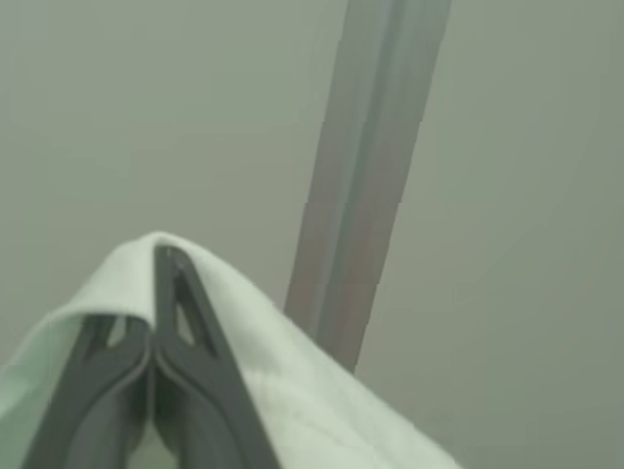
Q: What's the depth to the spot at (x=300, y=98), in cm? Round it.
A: approx. 42 centimeters
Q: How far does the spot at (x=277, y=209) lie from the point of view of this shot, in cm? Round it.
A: approx. 43 centimeters
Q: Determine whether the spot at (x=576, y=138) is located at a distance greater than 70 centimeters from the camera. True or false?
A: false
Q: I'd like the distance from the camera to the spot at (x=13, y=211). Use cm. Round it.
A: approx. 36 centimeters
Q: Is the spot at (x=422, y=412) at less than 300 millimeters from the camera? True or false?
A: false
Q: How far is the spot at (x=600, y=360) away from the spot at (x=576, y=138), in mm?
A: approx. 190 millimeters
